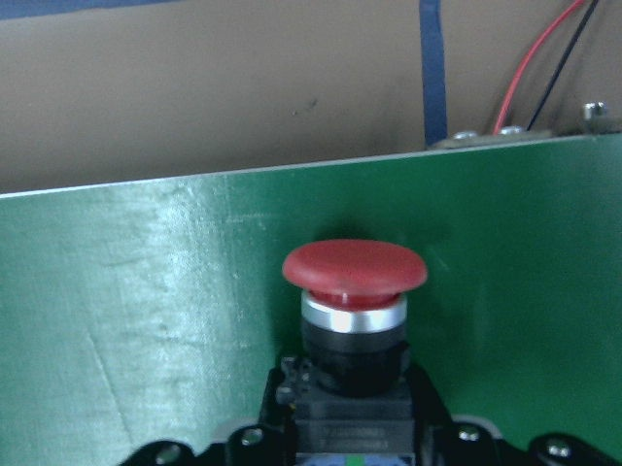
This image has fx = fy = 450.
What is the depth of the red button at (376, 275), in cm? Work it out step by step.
True size ≈ 4.3 cm
Edge pixels: (284, 275), (427, 275)
Size in the image = 427 - 284 = 143 px
Depth = focal length * true size / size in the image = 450 * 4.3 / 143 = 13.5 cm
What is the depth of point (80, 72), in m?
0.23
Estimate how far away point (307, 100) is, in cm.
22.7
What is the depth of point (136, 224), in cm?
16.2
